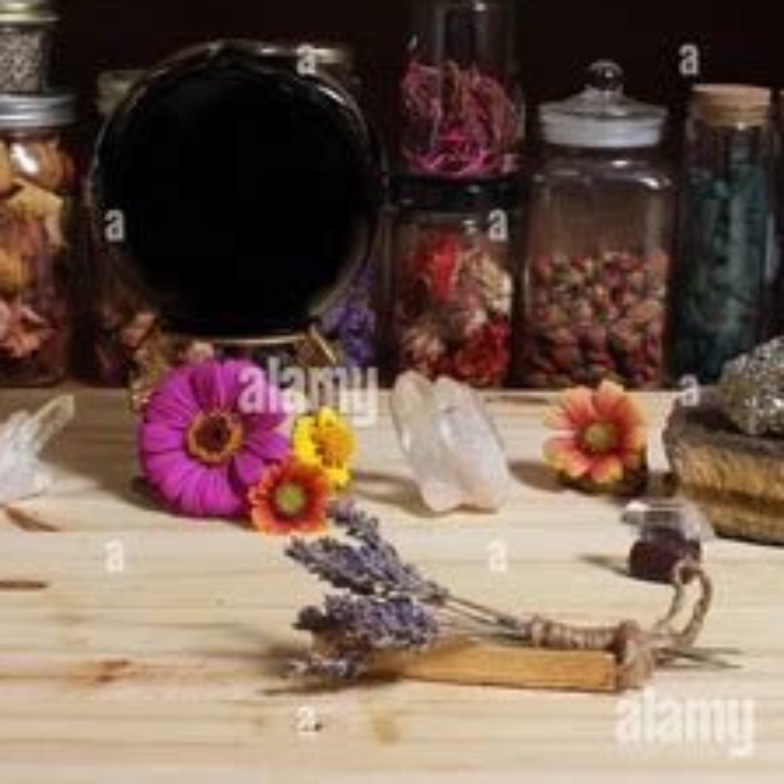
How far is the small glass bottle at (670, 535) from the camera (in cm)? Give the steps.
Endpoints: (622, 521), (706, 521)
Physical size ~ 4.4 cm
Apparent size = 706 - 622 = 84 px
Focal length ~ 2430 px
Depth = focal length * physical size / apparent size = 2430 * 4.4 / 84 = 127.3 cm
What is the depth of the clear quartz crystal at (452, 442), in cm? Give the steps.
Endpoints: (418, 372), (478, 511)
Physical size ~ 8.5 cm
Apparent size = sqrt((478 - 418)**2 + (511 - 372)**2) = 151 px
Depth = focal length * physical size / apparent size = 2430 * 8.5 / 151 = 136.8 cm
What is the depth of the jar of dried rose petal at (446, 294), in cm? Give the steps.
Endpoints: (457, 178), (450, 377)
Physical size ~ 13.2 cm
Apparent size = sqrt((457 - 450)**2 + (377 - 178)**2) = 199 px
Depth = focal length * physical size / apparent size = 2430 * 13.2 / 199 = 161.2 cm
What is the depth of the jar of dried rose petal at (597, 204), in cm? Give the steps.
Endpoints: (608, 60), (589, 383)
Physical size ~ 21.5 cm
Apparent size = sqrt((608 - 589)**2 + (383 - 60)**2) = 324 px
Depth = focal length * physical size / apparent size = 2430 * 21.5 / 324 = 161.2 cm
